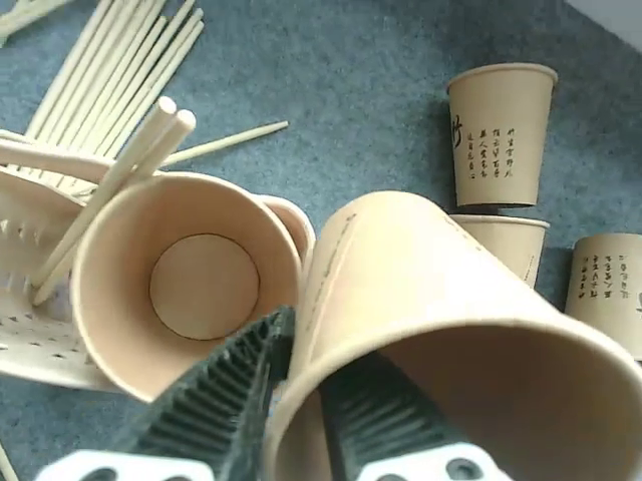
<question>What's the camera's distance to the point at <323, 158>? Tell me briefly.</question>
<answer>Maybe 353 mm.</answer>
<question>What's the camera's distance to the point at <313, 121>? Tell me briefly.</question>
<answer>Maybe 357 mm.</answer>
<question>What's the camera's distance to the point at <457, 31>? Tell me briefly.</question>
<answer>Maybe 390 mm.</answer>
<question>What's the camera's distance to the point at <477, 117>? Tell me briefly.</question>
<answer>Maybe 311 mm.</answer>
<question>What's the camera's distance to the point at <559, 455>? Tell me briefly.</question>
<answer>Maybe 113 mm.</answer>
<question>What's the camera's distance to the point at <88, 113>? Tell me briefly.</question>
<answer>Maybe 332 mm.</answer>
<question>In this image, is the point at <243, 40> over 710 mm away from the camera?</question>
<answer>no</answer>
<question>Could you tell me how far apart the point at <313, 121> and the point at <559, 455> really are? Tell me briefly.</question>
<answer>They're about 291 mm apart.</answer>
